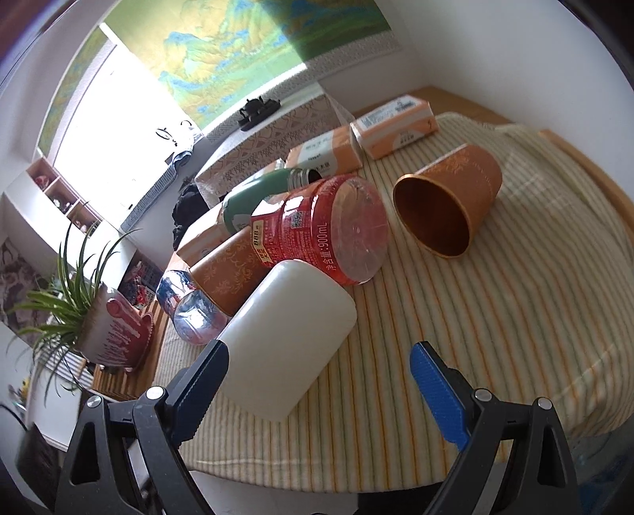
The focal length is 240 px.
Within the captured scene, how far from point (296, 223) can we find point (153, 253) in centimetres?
272.8

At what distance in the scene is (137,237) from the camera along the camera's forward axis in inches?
79.45

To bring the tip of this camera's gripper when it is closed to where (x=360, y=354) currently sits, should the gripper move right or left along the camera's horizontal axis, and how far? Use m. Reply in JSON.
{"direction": "right", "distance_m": 0.031}

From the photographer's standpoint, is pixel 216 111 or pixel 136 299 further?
pixel 136 299

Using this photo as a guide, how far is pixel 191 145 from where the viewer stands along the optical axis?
1442 millimetres

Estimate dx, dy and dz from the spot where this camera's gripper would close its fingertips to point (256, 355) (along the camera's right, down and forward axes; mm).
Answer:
(-38, 13, 9)

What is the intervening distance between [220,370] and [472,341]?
0.151 meters

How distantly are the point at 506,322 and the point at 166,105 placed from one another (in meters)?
2.520

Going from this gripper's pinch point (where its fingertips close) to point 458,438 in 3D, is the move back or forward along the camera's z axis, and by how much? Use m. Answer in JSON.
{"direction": "back", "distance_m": 0.074}

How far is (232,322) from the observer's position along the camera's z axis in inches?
6.18

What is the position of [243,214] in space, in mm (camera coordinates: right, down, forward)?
(-87, -71, 273)

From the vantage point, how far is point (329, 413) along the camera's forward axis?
156 mm

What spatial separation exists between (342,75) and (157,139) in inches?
73.67

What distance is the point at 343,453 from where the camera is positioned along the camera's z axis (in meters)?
0.133

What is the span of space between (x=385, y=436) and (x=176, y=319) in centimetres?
22.2

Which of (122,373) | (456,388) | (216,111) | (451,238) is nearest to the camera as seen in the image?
(456,388)

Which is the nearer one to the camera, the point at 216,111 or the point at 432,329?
the point at 432,329

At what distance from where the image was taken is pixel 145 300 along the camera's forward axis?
6.848 ft

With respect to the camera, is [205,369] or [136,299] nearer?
[205,369]

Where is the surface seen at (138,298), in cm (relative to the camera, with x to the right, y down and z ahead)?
(-185.8, 25.3, 202.7)

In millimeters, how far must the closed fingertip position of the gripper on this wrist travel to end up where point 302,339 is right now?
18

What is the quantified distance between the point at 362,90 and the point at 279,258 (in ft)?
5.289

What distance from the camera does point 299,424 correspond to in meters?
0.160

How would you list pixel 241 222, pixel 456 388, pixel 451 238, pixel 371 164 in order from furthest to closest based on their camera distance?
1. pixel 371 164
2. pixel 241 222
3. pixel 451 238
4. pixel 456 388

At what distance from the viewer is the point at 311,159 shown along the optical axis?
0.312m

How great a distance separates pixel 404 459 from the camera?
112 millimetres

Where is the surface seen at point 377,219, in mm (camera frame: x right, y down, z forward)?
(48, -45, 191)
